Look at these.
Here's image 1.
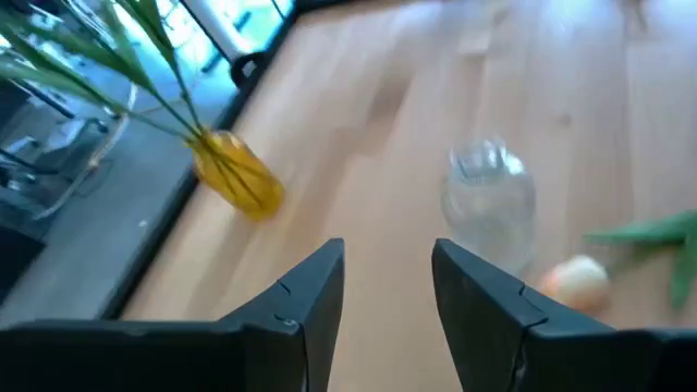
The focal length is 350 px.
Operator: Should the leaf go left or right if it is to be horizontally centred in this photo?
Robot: left
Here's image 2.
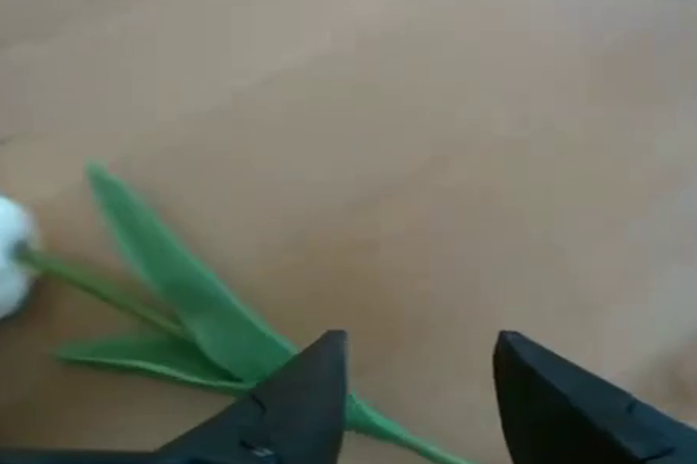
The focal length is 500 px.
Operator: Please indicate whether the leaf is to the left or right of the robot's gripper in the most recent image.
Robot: left
